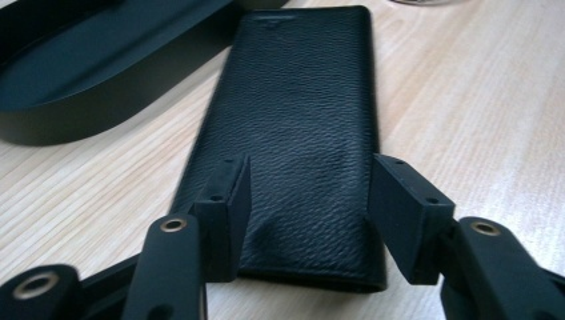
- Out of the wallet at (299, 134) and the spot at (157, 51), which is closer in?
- the wallet at (299, 134)
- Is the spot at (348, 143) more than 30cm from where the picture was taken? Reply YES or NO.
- NO
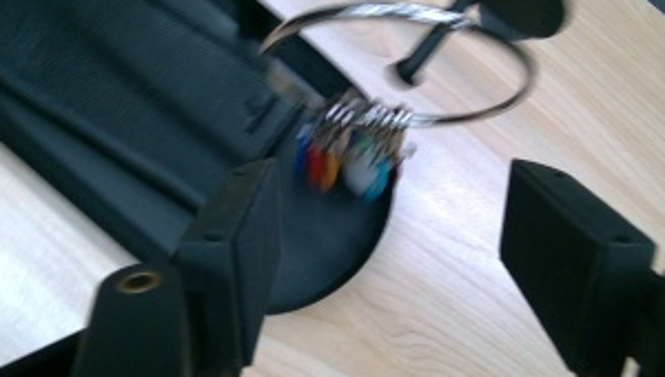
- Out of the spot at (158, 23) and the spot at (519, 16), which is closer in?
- the spot at (519, 16)
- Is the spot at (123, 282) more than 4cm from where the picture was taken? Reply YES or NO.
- YES
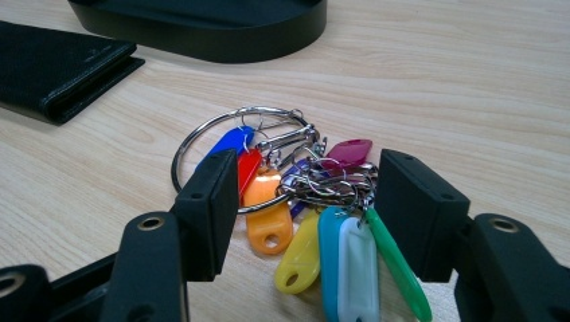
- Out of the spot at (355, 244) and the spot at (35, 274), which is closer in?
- the spot at (35, 274)
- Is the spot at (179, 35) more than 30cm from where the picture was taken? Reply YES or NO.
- NO
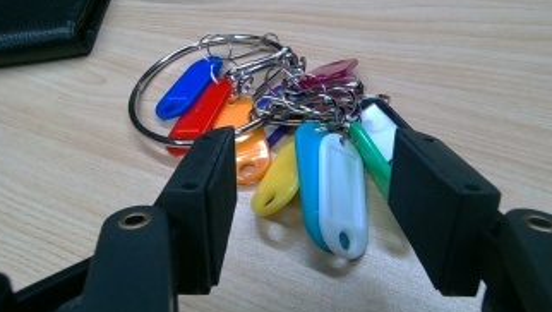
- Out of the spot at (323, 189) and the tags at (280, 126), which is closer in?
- the spot at (323, 189)
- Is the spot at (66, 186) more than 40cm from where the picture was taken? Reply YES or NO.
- NO
